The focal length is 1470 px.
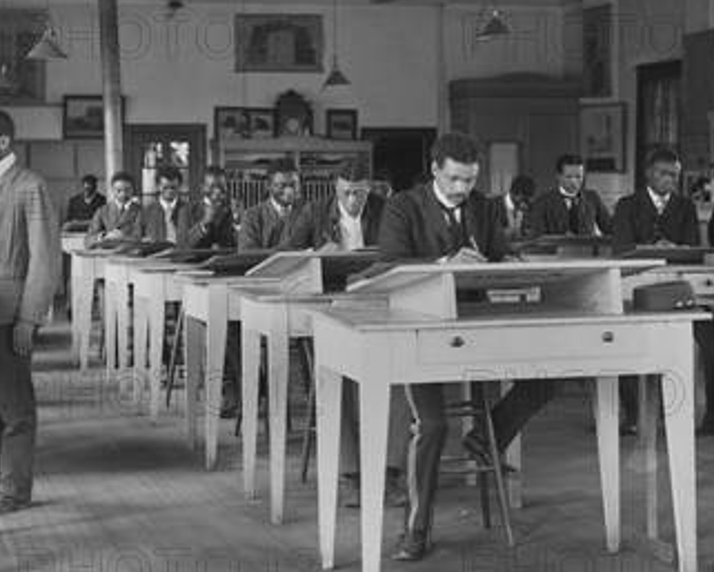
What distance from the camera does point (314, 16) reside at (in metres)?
19.8

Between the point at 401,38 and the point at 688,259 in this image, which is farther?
the point at 401,38

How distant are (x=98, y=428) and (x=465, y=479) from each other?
2.48 metres

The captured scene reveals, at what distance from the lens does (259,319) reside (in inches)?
242

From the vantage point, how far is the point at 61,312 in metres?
16.6

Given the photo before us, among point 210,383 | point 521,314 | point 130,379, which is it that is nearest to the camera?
point 521,314

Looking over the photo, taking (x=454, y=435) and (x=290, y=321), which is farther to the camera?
(x=454, y=435)

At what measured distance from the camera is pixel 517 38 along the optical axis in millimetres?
20412

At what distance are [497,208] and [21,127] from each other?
13.6 meters

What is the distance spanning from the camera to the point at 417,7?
20222 mm

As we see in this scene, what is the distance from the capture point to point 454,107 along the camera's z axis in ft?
65.8

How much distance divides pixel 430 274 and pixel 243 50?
49.9ft

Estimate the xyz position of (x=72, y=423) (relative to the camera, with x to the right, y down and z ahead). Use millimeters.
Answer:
(-1639, 797, 8419)

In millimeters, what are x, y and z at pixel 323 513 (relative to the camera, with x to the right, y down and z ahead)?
(-117, 772, 5075)

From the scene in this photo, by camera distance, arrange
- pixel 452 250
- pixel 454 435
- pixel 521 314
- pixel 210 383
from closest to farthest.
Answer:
1. pixel 521 314
2. pixel 452 250
3. pixel 210 383
4. pixel 454 435

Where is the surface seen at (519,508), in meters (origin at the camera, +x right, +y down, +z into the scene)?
(0.66, 0.91, 6.21)

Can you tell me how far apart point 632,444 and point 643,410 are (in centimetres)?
222

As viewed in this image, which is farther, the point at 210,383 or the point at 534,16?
the point at 534,16

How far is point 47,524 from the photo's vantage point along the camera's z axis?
5859 millimetres

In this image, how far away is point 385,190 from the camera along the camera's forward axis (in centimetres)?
1537

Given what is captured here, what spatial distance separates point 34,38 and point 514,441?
44.7 feet

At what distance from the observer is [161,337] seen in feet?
27.0

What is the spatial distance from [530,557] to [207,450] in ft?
6.95
